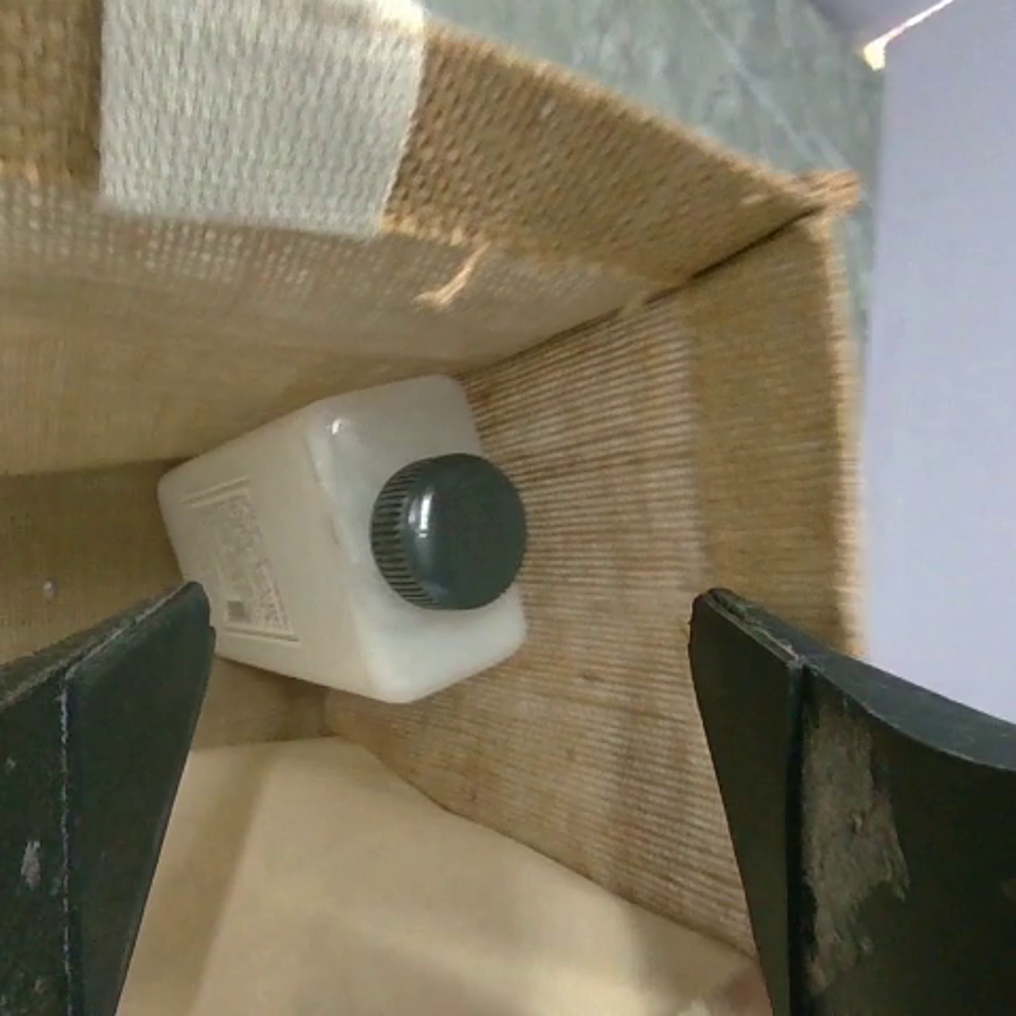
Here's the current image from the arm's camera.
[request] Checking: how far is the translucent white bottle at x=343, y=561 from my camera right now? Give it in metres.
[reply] 0.188 m.
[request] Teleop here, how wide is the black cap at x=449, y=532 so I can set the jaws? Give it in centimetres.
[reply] 3.5 cm.
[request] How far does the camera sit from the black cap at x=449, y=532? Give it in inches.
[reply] 7.2 in.
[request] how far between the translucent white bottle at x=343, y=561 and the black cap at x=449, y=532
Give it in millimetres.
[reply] 25 mm.
